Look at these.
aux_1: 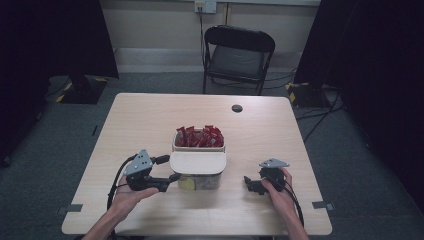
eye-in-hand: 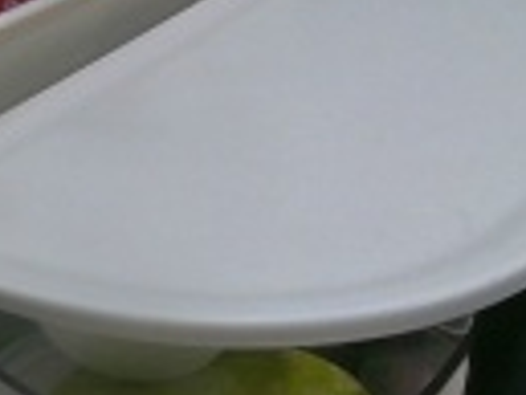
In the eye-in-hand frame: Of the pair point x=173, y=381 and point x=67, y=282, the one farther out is point x=173, y=381.
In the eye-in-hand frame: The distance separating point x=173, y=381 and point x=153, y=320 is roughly 6.2 centimeters.
